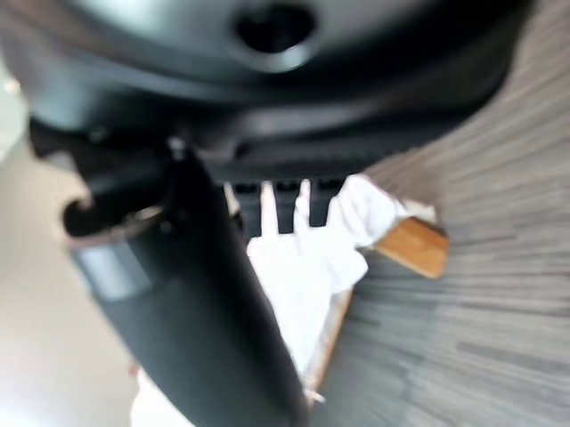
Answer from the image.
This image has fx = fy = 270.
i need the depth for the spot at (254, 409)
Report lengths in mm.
79 millimeters
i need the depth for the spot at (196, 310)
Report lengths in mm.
63 millimeters
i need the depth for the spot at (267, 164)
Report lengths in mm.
67 millimeters
